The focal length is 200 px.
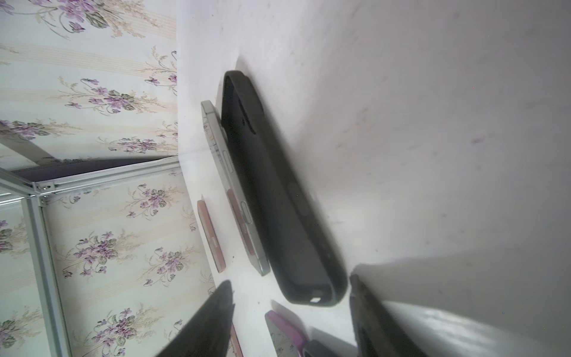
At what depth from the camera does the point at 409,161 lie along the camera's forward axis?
6.3 centimetres

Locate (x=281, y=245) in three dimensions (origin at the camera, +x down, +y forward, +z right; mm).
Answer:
(47, 147, -6)

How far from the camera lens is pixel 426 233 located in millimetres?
64

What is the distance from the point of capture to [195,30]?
8.57 inches

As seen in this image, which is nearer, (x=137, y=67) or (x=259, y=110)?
(x=259, y=110)

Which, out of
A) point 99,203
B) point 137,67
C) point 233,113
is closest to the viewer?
point 233,113

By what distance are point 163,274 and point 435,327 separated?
815 millimetres

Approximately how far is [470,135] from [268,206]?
0.394ft

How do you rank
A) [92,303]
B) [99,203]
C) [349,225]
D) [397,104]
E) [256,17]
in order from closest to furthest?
[397,104] < [349,225] < [256,17] < [92,303] < [99,203]

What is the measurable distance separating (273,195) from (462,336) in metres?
0.104

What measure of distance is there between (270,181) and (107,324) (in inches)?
31.59

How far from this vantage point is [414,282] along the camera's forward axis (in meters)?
0.071

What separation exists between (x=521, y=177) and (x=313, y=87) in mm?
72

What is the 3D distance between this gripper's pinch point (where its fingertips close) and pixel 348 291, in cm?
3.2

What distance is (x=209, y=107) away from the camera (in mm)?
166

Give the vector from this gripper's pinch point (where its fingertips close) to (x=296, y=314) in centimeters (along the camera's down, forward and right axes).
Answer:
(5.6, 7.1, 0.7)

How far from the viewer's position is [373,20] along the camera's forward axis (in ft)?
0.205

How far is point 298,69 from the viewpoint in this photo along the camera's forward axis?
0.096 m

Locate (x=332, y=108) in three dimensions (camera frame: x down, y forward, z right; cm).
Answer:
(-2.6, 8.4, 1.8)

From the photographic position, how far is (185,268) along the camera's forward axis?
0.709 metres

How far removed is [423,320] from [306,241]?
58 millimetres

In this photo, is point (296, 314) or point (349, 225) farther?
point (296, 314)

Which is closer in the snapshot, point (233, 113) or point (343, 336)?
point (343, 336)

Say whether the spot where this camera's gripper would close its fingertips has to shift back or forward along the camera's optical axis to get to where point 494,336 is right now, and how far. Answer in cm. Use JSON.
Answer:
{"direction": "back", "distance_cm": 3.9}

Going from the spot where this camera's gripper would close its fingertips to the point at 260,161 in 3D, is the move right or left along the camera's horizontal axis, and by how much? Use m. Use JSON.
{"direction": "left", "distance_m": 0.019}

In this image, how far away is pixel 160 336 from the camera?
0.633 meters

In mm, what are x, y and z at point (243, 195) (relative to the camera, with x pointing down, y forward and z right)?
(14, 156, -35)
